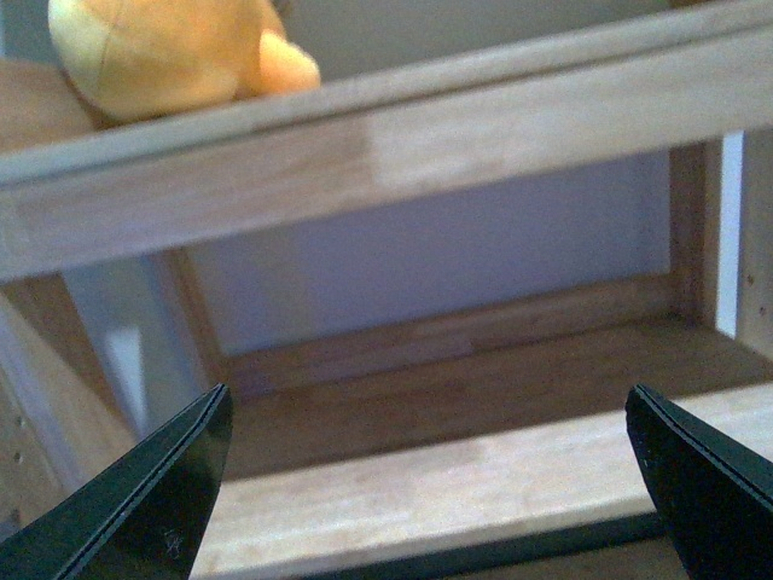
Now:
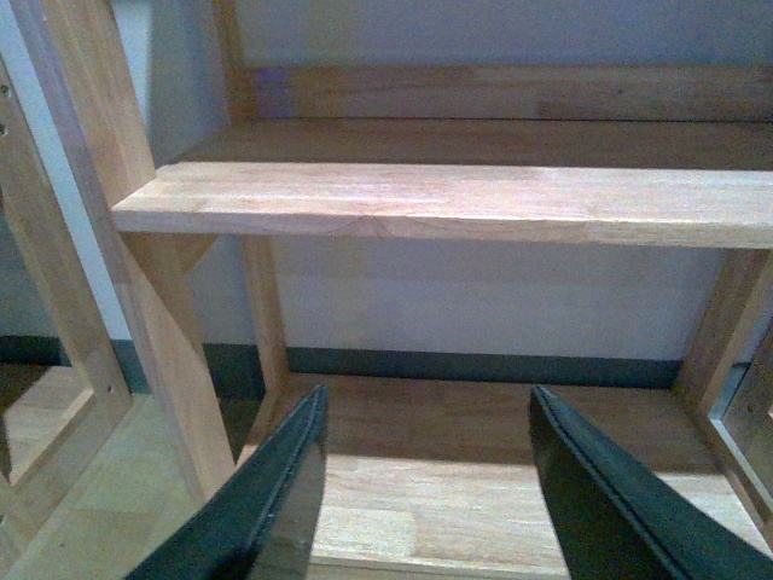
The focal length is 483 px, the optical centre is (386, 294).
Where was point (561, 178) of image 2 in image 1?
[501, 452]
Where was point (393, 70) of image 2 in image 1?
[348, 342]
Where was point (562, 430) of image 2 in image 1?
on the gripper
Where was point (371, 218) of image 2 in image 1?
[355, 551]
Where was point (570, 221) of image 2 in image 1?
[513, 522]
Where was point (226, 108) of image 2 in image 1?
hidden
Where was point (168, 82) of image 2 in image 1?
[159, 383]
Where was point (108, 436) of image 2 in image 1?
out of view
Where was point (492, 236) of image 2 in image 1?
[455, 544]
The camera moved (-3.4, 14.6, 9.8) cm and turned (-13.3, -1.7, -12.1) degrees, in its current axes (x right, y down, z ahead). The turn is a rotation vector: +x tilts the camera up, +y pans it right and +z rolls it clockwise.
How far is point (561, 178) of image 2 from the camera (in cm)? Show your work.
Match in image 1: (501, 452)
Lens distortion: small
Corrected for the turn = (501, 452) rotated by (13.3, 1.7, 12.1) degrees = (487, 357)
Disparity in y = 357 - 178 = 179 px
Pixels from centre = 357 - 294 = 63 px
Depth = (focal length * move down - pixels from centre * move ahead) / disparity = (483 * 14.6 - 63 * 9.8) / 179 = (7051.8 - 617.4) / 179 = 6434.4 / 179 = 35.9 cm
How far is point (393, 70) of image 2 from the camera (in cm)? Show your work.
Match in image 1: (348, 342)
Lens distortion: small
Corrected for the turn = (348, 342) rotated by (13.3, 1.7, 12.1) degrees = (365, 223)
Disparity in y = 223 - 70 = 153 px
Pixels from centre = 223 - 294 = -71 px
Depth = (focal length * move down - pixels from centre * move ahead) / disparity = (483 * 14.6 - (-71) * 9.8) / 153 = (7051.8 - (-695.8)) / 153 = 7747.6 / 153 = 50.6 cm
